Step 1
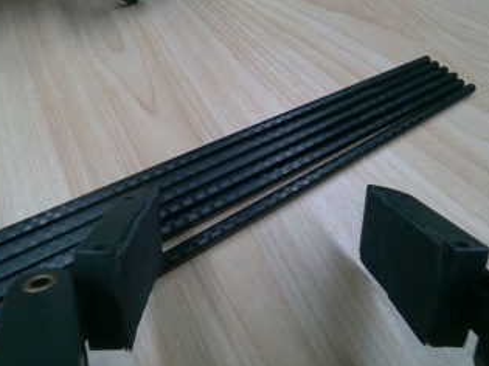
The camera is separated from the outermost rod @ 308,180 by 125 mm.
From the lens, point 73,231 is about 110 mm away.
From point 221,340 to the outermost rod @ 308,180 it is 62 mm.
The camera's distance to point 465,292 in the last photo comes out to 65 mm.
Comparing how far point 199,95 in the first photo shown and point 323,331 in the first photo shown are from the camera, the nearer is point 323,331 in the first photo shown.
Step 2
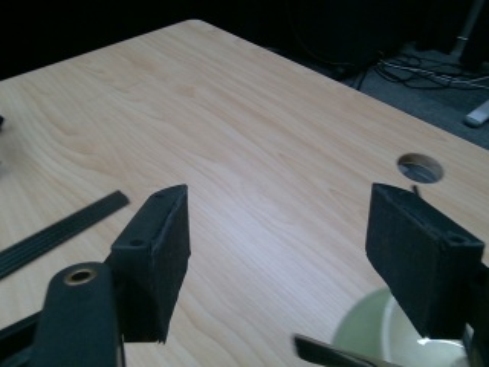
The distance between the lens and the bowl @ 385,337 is 177 mm.
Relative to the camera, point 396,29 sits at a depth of 1843 mm.
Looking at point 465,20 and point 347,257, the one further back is point 465,20.
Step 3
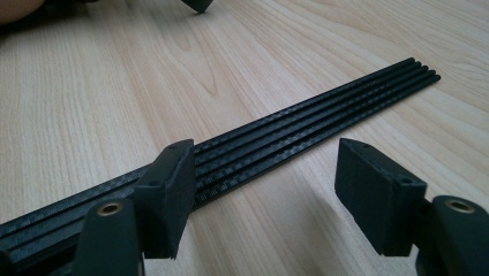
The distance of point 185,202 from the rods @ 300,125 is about 75 mm.
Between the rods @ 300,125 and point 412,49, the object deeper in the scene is point 412,49.
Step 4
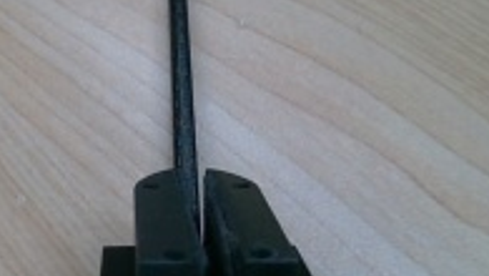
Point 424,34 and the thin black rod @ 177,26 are 66 mm apart.
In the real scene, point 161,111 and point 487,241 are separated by 78 mm, point to point.
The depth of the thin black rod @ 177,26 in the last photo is 145 mm.
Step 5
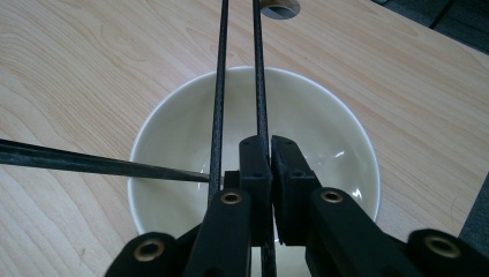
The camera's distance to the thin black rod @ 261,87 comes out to 121 mm.
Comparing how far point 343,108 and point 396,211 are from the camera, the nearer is point 343,108.
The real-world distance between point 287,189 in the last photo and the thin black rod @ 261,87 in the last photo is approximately 63 mm.
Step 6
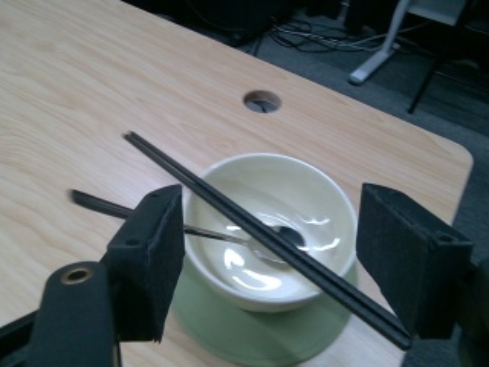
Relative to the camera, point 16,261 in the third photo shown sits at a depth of 93 mm.
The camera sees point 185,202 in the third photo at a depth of 78 mm.
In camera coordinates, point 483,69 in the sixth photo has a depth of 1850 mm.
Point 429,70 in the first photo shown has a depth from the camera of 158 mm.
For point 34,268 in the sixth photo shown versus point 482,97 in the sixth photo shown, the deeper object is point 482,97 in the sixth photo shown.
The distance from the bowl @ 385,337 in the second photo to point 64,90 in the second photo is 527 mm.
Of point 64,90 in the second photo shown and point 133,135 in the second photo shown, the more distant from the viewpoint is point 64,90 in the second photo shown.
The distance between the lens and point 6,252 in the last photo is 271 mm.
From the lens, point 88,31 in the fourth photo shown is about 143 mm away.
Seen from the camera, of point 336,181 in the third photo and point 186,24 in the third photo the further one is point 186,24 in the third photo.
